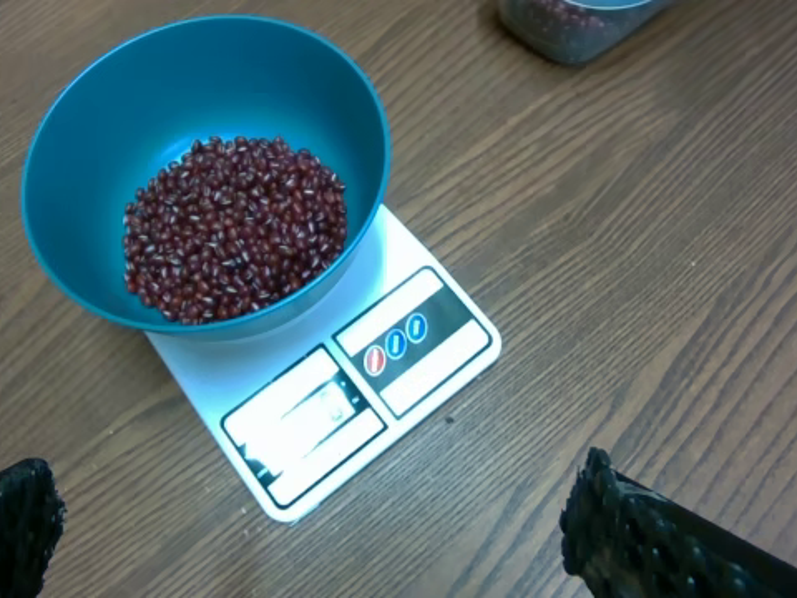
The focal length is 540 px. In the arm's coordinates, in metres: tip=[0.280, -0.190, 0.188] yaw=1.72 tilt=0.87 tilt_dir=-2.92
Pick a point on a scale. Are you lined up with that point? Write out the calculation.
Scale: at (308, 392)
Going straight down, the gripper lands at: (353, 520)
Gap right in the image ≈ -0.022 m
Gap up in the image ≈ 0.061 m
Image right, in the arm's axes = (cos(yaw), sin(yaw)) = (cos(1.72), sin(1.72)) = (-0.149, 0.989)
Image up, in the arm's axes = (-sin(yaw), cos(yaw)) = (-0.989, -0.149)
Move = gap right × image right + gap up × image up = -0.022 × (-0.149, 0.989) + 0.061 × (-0.989, -0.149) = (-0.057, -0.031) m
Target = tip + move = (0.280, -0.190) + (-0.057, -0.031) = (0.223, -0.221) m
Length of the move = √((-0.057)² + (-0.031)²) = 0.065 m
Lined up (within 0.02 m)? 0.065 ≥ 0.02, so no
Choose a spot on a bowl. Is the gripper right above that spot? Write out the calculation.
Bowl: at (229, 75)
Going straight down, the gripper lands at: (353, 520)
Gap right in the image ≈ -0.061 m
Gap up in the image ≈ 0.224 m
Image right, in the arm's axes = (cos(yaw), sin(yaw)) = (cos(1.72), sin(1.72)) = (-0.149, 0.989)
Image up, in the arm's axes = (-sin(yaw), cos(yaw)) = (-0.989, -0.149)
Move = gap right × image right + gap up × image up = -0.061 × (-0.149, 0.989) + 0.224 × (-0.989, -0.149) = (-0.212, -0.094) m
Target = tip + move = (0.280, -0.190) + (-0.212, -0.094) = (0.068, -0.284) m
Length of the move = √((-0.212)² + (-0.094)²) = 0.232 m
Lined up (within 0.02 m)? 0.232 ≥ 0.02, so no
